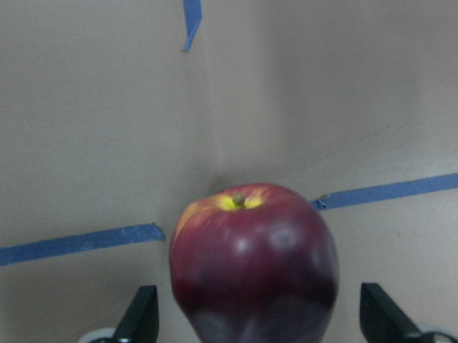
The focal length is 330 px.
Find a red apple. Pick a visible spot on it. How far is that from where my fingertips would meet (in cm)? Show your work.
Where the fingertips would meet: pixel (256, 291), depth ≈ 16.0 cm
Red apple: pixel (253, 256), depth ≈ 15.4 cm
Ahead = object depth − fingertip depth = 15.4 − 16.0 = -0.6 cm
Right of the fingertips ≈ -0.2 cm
Down from the fingertips ≈ -1.8 cm
Total distance = √(ahead² + right² + down²) = √((-0.6)² + (-0.2)² + (-1.8)²) = 1.9 cm
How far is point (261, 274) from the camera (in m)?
0.153
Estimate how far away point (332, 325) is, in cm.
21.2
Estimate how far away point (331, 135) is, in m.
0.204
